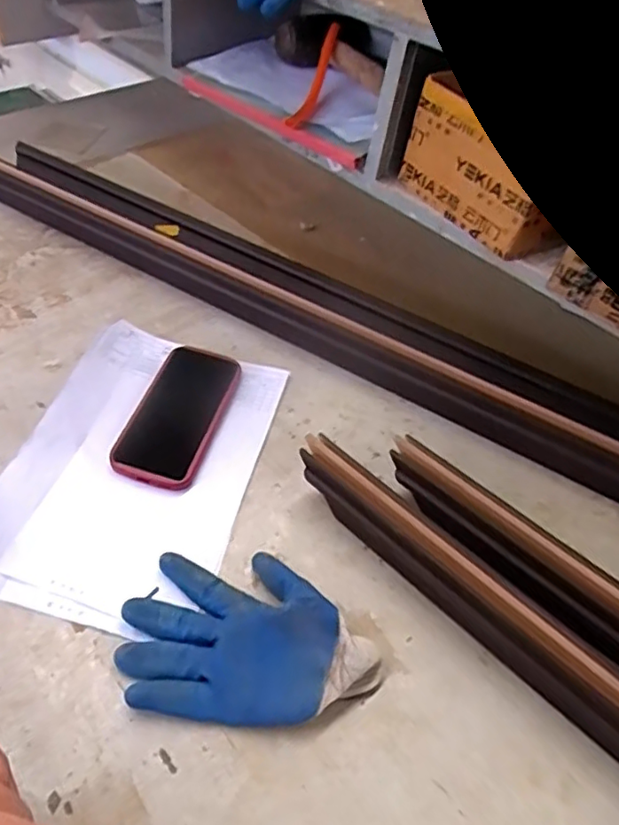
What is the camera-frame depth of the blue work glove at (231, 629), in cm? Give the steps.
Opposite edges: (113, 656), (380, 658)
Physical size across the line of sight ≈ 19.8 cm
Apparent size = √((380 - 113)² + (658 - 656)²) = 267 px
Focal length ≈ 590 px
Distance from the camera = focal length × physical size / apparent size = 590 × 19.8 / 267 = 43.8 cm
